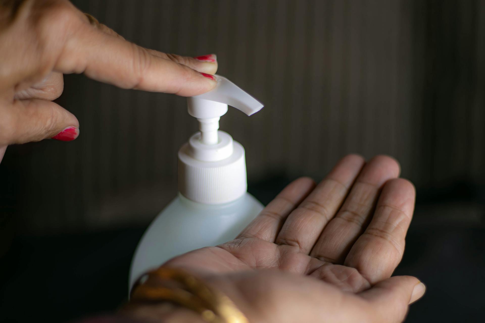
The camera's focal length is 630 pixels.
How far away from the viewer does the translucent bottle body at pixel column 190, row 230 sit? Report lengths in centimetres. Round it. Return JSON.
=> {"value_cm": 30}
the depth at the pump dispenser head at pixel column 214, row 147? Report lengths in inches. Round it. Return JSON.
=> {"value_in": 12}
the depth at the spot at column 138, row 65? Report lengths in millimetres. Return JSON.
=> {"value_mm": 265}
